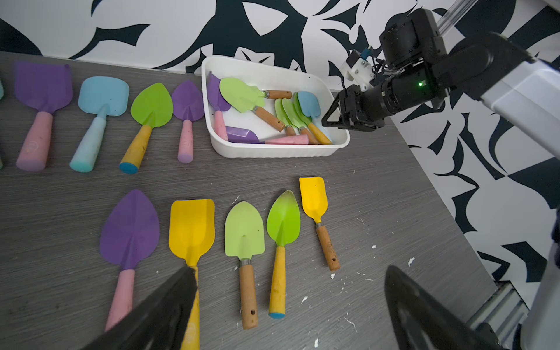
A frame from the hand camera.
Operator: Swinging the camera to the left, is the yellow shovel at (191, 226) lost from view later or earlier than the middle of the current shot?
Robot: later
Operator: If the hand sits mid-frame, which side of it, right or left, has less room to spare because of the pink handle at (121, 306)?
Robot: left
